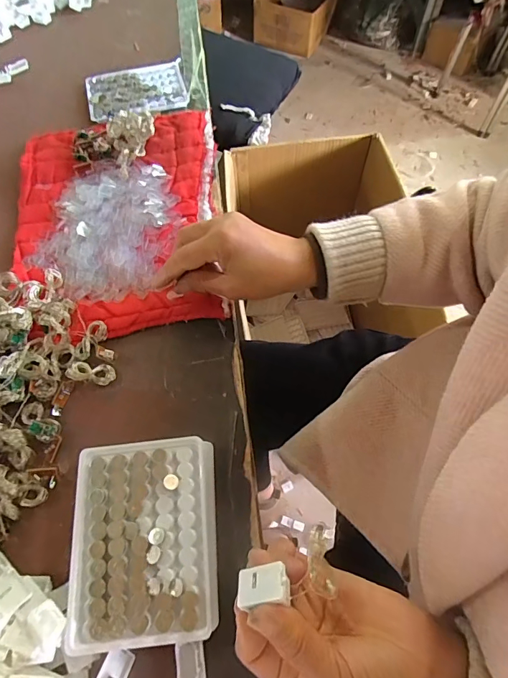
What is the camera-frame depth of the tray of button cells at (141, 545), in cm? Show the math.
Opposite edges: (140, 442), (140, 648)
True size across the view ≈ 15.3 cm
Size in the image = 648 - 442 = 206 px
Focal length ≈ 400 px
Distance from the camera = focal length × true size / size in the image = 400 × 15.3 / 206 = 29.7 cm
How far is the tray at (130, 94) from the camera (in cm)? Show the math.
Opposite edges: (87, 103), (184, 83)
True size across the view ≈ 13.4 cm
Size in the image = √((184 - 87)² + (103 - 83)²) = 99 px
Distance from the camera = focal length × true size / size in the image = 400 × 13.4 / 99 = 54.1 cm
